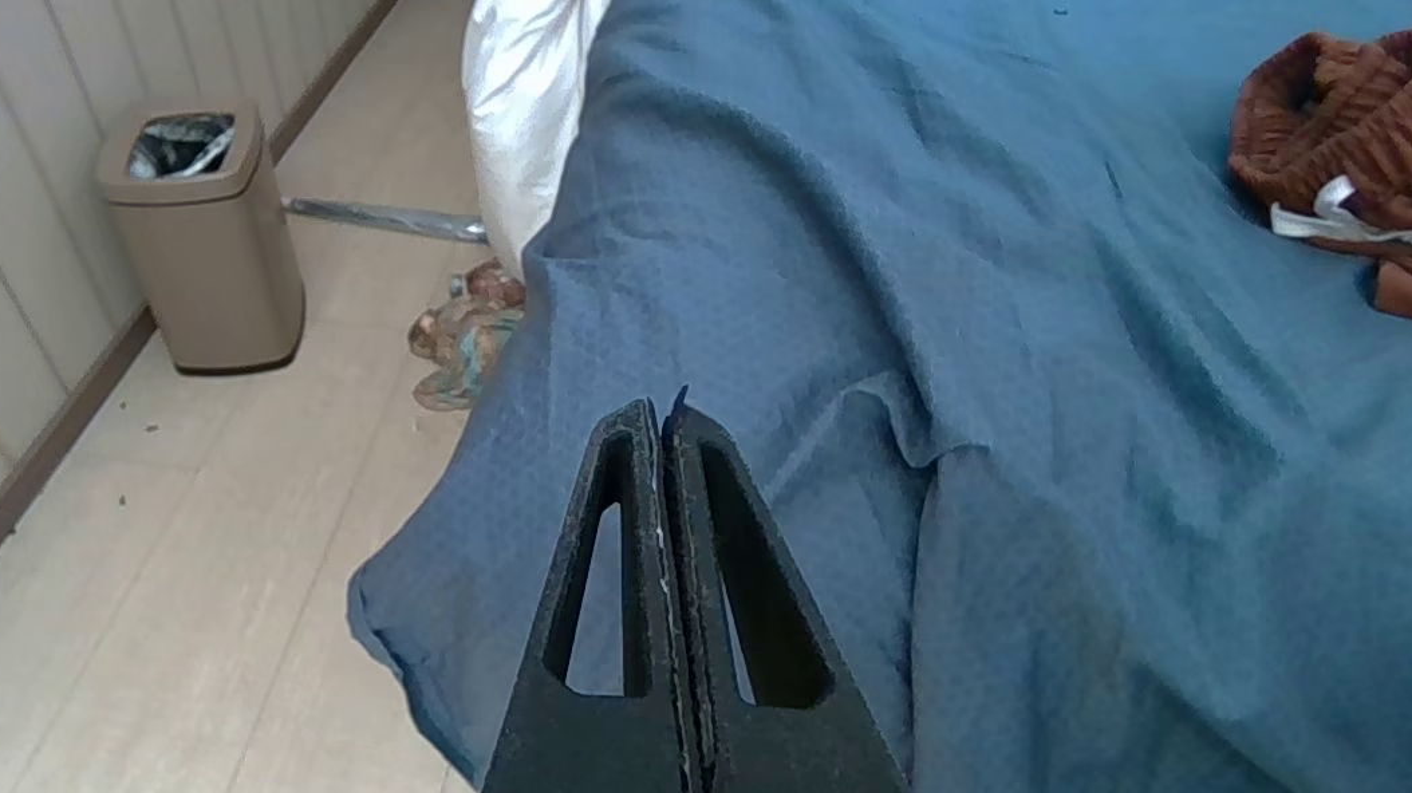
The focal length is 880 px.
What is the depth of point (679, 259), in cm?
40.8
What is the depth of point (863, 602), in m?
0.34
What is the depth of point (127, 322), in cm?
115.3
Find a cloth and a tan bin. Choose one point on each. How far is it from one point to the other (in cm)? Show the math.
Cloth: pixel (1333, 130), depth ≈ 41.9 cm
Tan bin: pixel (201, 224), depth ≈ 99.4 cm
Offset in the image plane ≈ 80.0 cm
Depth offset = 99.4 − 41.9 = 57.5 cm
Distance = √(offset in the image plane² + depth offset²) = √(80.0² + 57.5²) = 98.5 cm
